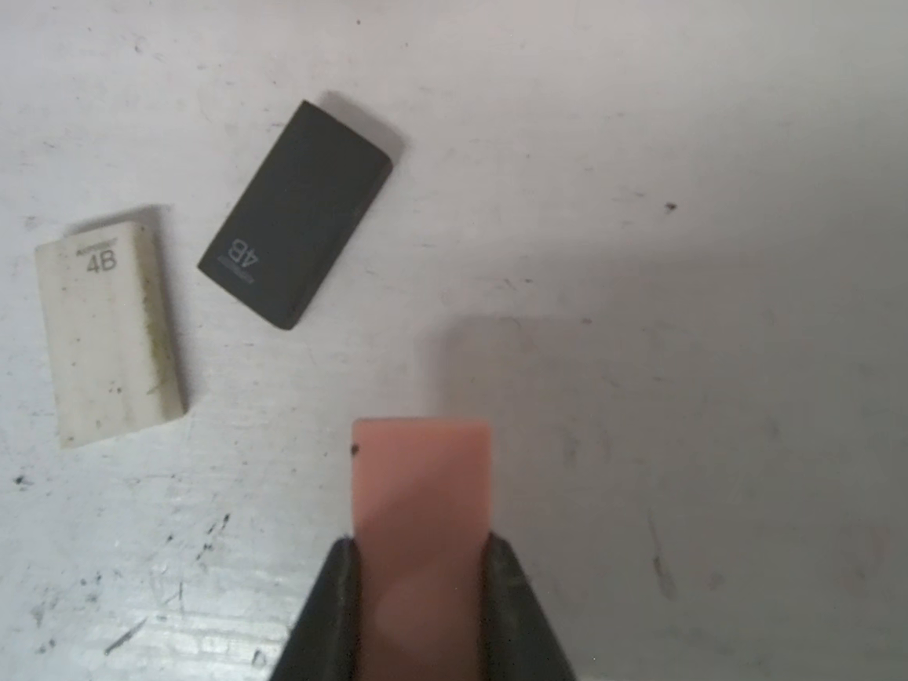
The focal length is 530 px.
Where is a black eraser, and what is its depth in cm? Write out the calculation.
Position in the image: (295, 214)
Opposite edges: (241, 302), (352, 129)
Apparent span = sqrt((352 - 241)^2 + (302 - 129)^2) = 206 px
True span: about 4.5 cm
Depth = focal length * true span / apparent span = 530 * 4.5 / 206 = 11.6 cm
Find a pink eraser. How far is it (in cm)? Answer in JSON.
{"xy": [423, 483], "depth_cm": 8.8}
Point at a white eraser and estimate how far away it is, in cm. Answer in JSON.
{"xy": [108, 329], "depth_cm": 12.0}
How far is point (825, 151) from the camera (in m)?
0.123
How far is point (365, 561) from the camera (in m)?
0.087
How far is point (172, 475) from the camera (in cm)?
12.6
